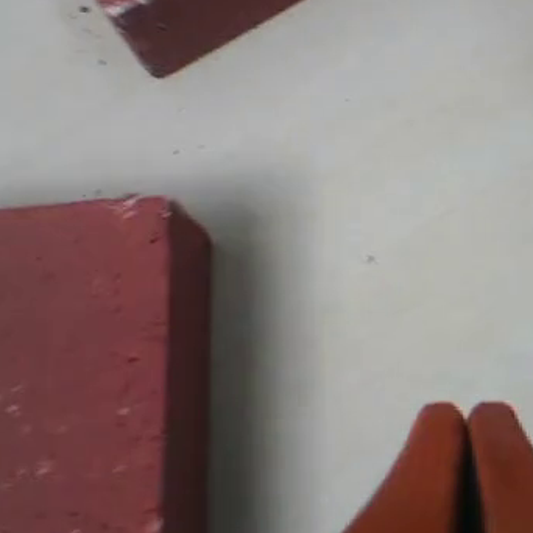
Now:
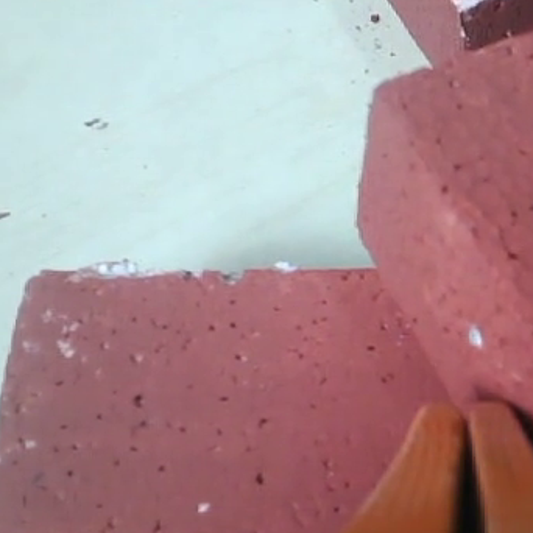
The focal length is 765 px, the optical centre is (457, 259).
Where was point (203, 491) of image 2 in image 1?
out of view
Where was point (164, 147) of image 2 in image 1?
out of view
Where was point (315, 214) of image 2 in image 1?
[38, 166]
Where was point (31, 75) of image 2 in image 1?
out of view
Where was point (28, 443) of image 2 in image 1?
out of view
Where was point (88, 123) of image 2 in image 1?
out of view
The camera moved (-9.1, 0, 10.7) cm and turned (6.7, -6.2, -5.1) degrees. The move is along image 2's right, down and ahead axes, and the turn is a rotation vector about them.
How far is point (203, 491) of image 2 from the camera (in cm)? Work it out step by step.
Same point in image 1: out of view, so can't triangulate
Estimated depth ≈ 15.0 cm
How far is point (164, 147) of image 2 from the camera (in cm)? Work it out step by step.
Same point in image 1: out of view, so can't triangulate
Estimated depth ≈ 24.2 cm
